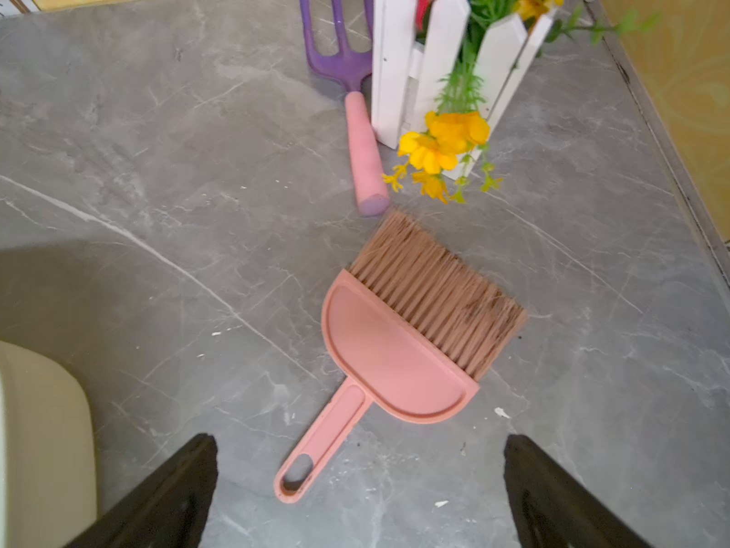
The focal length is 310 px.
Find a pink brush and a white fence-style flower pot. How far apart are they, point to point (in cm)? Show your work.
Pink brush: at (419, 324), depth ≈ 22.1 cm
White fence-style flower pot: at (410, 67), depth ≈ 20.2 cm
Offset in the image plane ≈ 16.0 cm
Depth offset = 22.1 − 20.2 = 1.9 cm
Distance = √(offset in the image plane² + depth offset²) = √(16.0² + 1.9²) = 16.1 cm
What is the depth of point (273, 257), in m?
0.24
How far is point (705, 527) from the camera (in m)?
0.19
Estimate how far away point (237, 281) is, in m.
0.24
